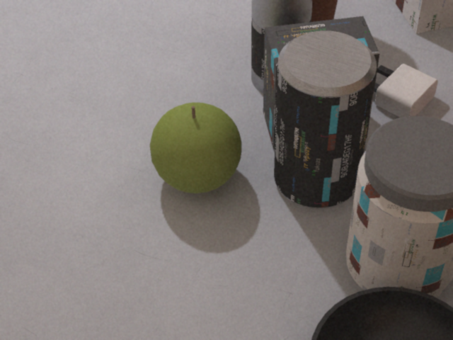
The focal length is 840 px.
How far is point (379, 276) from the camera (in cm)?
55.0
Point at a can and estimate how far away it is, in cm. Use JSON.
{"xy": [322, 117], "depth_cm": 55.4}
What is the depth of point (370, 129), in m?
0.685
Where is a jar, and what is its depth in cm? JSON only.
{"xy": [404, 207], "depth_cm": 49.7}
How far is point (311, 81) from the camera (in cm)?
54.4
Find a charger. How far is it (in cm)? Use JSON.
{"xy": [404, 91], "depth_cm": 68.4}
